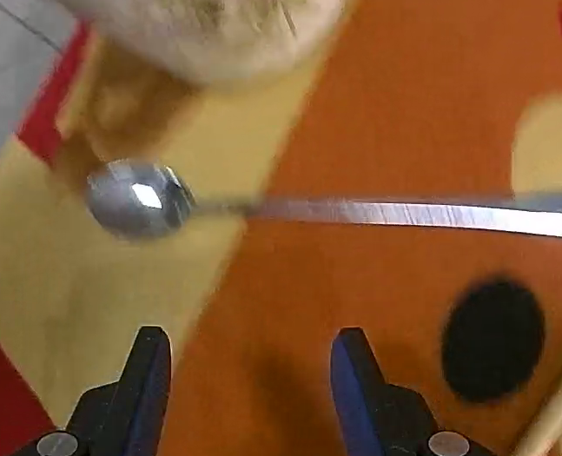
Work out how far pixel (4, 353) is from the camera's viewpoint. roughly 21.9 centimeters
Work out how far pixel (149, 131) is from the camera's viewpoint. roughly 21.9 centimeters
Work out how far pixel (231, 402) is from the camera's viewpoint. roughly 15.9 centimeters
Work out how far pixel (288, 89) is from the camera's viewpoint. roughly 19.0 centimeters
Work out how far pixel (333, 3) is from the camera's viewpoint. roughly 18.6 centimeters
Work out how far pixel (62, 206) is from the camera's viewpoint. roughly 23.1 centimeters
